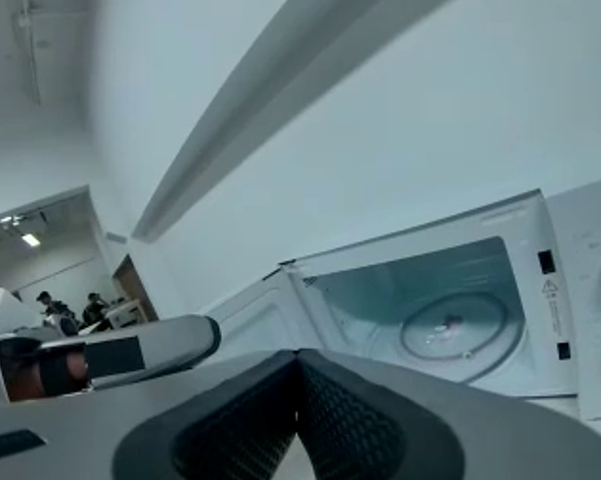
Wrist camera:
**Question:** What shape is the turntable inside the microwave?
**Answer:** Round

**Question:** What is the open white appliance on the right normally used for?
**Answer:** Heating food

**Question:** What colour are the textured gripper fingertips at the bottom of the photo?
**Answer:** The textured gripper fingertips are black.

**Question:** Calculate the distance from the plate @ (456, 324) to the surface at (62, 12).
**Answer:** 2873 mm

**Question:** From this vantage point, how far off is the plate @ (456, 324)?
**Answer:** 433 mm

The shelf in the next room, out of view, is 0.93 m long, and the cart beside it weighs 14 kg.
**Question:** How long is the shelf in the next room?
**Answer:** The shelf in the next room is 0.93 m long.

